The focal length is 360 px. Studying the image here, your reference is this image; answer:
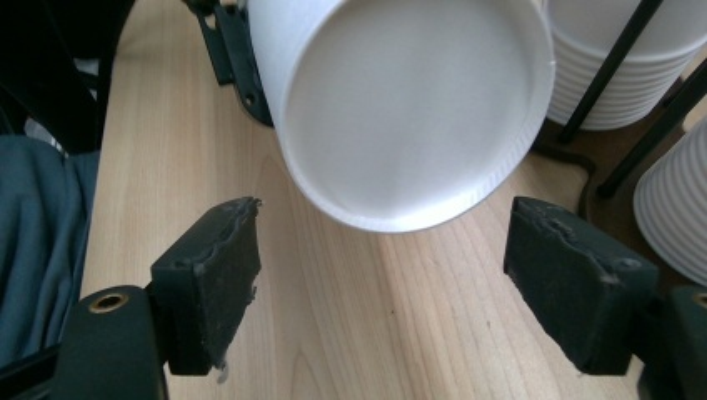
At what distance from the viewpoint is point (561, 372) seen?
0.16 m

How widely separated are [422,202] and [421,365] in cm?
9.8

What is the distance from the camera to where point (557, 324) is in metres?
0.08

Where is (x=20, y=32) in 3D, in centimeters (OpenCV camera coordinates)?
(-23.9, -12.1, 26.1)

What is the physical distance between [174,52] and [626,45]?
0.33 metres

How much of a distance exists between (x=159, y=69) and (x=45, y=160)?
0.372ft

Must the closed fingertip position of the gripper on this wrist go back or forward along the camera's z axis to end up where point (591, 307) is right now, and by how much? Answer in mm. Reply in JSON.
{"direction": "back", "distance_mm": 46}

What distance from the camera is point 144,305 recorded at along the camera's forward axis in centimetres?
6.1

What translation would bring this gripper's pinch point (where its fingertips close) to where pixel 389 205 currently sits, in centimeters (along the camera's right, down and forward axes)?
(0.2, -0.5, 0.0)

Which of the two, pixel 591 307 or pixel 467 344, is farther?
pixel 467 344

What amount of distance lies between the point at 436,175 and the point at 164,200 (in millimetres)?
203

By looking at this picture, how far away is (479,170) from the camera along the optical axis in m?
0.11

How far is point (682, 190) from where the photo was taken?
0.489 ft

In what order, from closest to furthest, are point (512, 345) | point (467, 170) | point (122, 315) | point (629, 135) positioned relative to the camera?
point (122, 315) < point (467, 170) < point (512, 345) < point (629, 135)

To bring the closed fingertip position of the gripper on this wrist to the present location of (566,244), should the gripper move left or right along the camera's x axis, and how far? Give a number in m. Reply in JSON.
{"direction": "right", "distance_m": 0.034}

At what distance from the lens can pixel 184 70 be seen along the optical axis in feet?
1.00

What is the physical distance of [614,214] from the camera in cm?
18.1

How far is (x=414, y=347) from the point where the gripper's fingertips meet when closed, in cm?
9.4

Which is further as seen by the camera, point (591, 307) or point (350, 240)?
point (350, 240)

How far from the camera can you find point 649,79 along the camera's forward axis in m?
0.17

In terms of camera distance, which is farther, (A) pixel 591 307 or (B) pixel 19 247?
(B) pixel 19 247

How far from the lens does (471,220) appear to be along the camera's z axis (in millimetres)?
203

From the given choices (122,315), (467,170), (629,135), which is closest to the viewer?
(122,315)

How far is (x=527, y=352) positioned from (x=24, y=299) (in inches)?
10.51

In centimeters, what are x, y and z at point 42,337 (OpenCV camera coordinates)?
(-17.3, 7.7, 20.1)

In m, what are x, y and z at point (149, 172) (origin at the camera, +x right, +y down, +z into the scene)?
(-0.145, -0.019, 0.257)

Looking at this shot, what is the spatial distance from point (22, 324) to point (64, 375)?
8.22 inches
